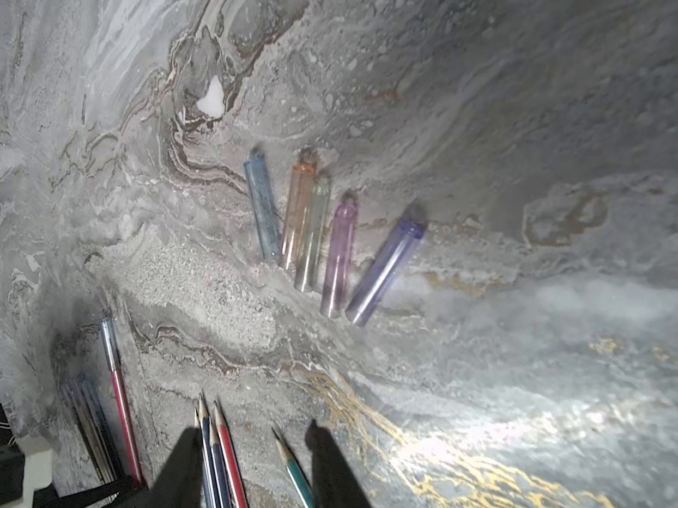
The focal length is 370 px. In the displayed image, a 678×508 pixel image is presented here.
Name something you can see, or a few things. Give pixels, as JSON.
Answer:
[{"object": "clear protective cover", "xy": [109, 338]}]

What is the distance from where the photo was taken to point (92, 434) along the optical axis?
0.359 metres

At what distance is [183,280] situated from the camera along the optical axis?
23.2 centimetres

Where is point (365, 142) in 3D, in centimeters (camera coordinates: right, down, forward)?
(0.9, -4.2, 15.3)

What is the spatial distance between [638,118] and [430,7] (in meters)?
0.067

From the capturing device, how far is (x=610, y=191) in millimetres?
124

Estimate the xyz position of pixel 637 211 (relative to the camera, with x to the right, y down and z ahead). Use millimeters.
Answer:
(81, -11, 123)

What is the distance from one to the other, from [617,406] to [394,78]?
12.3 cm

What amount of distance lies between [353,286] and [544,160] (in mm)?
81

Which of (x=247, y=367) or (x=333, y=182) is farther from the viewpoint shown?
(x=247, y=367)

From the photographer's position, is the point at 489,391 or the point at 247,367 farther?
the point at 247,367

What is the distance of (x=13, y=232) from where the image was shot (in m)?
0.380

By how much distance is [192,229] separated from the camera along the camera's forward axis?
216 millimetres

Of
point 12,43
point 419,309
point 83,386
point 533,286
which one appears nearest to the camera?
point 533,286

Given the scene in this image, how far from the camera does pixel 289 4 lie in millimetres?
154

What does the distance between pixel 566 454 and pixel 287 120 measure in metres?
0.158

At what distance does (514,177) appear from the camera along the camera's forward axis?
0.133 metres

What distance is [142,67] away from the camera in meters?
0.207
